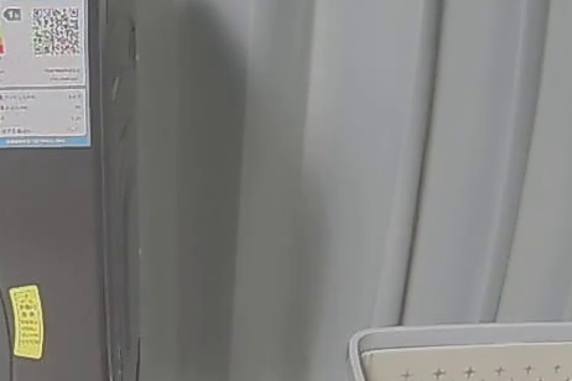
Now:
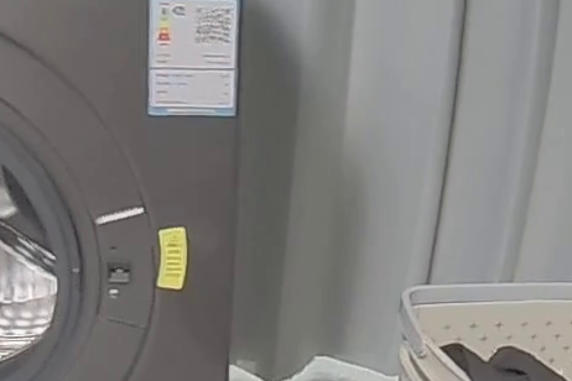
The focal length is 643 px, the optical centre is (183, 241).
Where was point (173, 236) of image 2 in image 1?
[26, 296]
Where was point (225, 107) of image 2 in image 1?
[77, 134]
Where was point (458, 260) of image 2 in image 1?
[435, 287]
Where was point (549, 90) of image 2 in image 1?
[534, 97]
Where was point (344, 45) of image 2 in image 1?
[300, 48]
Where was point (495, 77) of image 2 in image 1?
[472, 82]
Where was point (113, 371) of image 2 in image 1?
out of view
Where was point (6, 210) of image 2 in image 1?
out of view
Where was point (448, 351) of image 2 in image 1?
out of view
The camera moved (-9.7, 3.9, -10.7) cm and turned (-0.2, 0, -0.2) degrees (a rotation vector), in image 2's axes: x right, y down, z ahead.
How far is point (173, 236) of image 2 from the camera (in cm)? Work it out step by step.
In image 1: (26, 296)
Lens distortion: small
With the camera's turn undone = (26, 296) rotated by (0.2, 0, 0.2) degrees = (26, 293)
Disparity in x = 26 - 173 = -147 px
Pixels from centre = 26 - 183 = -157 px
Depth = (focal length × move right - pixels from centre × move ahead) / disparity = (643 × (-9.7) - (-157) × (-10.7)) / (-147) = (-6237.1 - 1679.9) / (-147) = -7917 / (-147) = 53.9 cm
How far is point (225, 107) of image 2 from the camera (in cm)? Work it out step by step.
In image 1: (77, 134)
Lens distortion: small
With the camera's turn undone = (77, 134) rotated by (0.2, 0, 0.2) degrees = (77, 131)
Disparity in x = 77 - 225 = -148 px
Pixels from centre = 77 - 183 = -106 px
Depth = (focal length × move right - pixels from centre × move ahead) / disparity = (643 × (-9.7) - (-106) × (-10.7)) / (-148) = (-6237.1 - 1134.2) / (-148) = -7371.3 / (-148) = 49.8 cm
